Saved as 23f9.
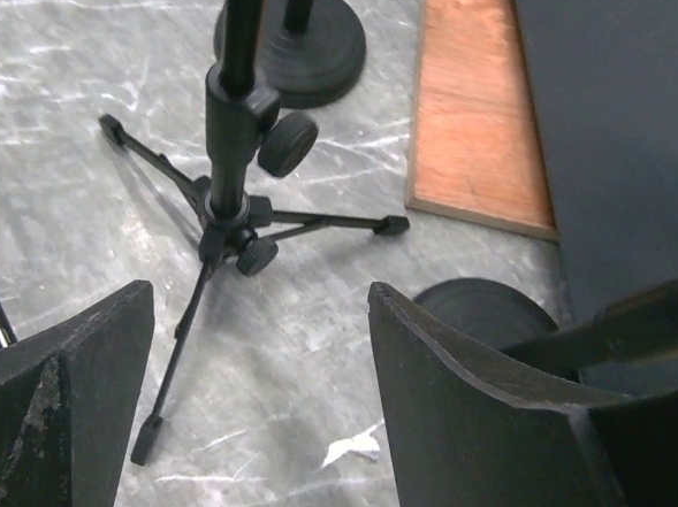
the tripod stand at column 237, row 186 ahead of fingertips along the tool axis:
58 mm.
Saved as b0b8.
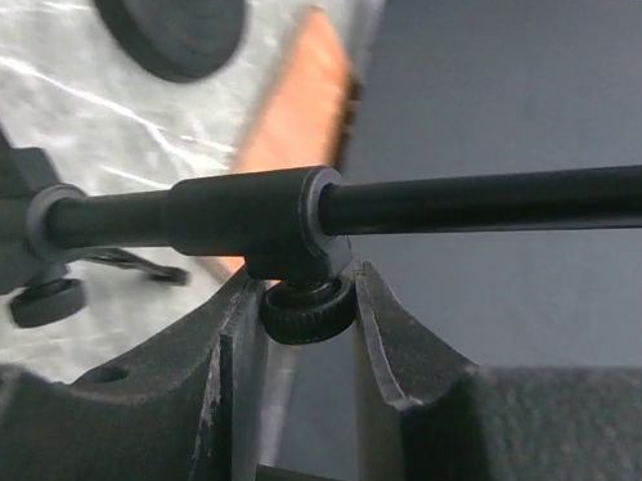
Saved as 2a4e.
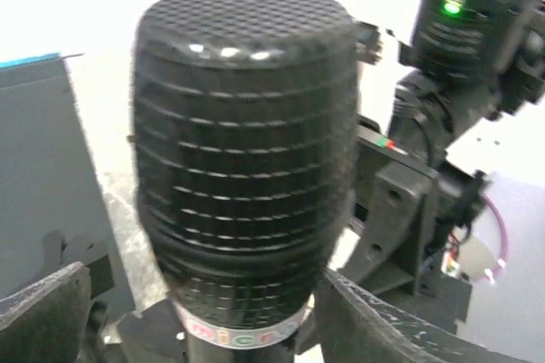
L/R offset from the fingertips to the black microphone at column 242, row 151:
Right by 10 mm.
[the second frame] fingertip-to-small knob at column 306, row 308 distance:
28 mm.
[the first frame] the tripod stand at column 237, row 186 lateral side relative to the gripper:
Left.
